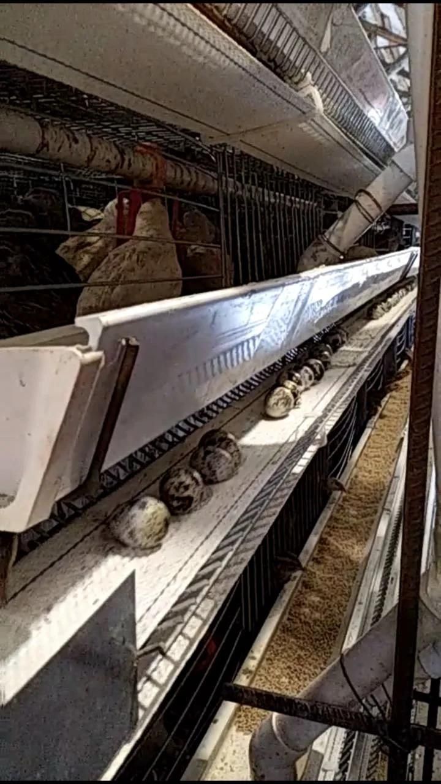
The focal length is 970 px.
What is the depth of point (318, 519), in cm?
257.9
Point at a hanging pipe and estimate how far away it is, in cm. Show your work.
Position in the image: (362, 212)
Edges: (304, 271), (413, 153)
Apparent span = sqrt((413 - 304)**2 + (271 - 153)**2) = 161 px
Actual span ~ 38.2 cm
Depth = focal length * actual span / apparent span = 970 * 38.2 / 161 = 230.1 cm
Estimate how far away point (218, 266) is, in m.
1.79
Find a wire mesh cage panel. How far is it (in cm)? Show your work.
Position in the image: (265, 217)
Edges: (250, 156), (281, 275)
Apparent span = sqrt((281 - 250)**2 + (275 - 156)**2) = 123 px
Actual span ~ 29.8 cm
Depth = focal length * actual span / apparent span = 970 * 29.8 / 123 = 235.0 cm
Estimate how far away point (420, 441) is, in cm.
116.8
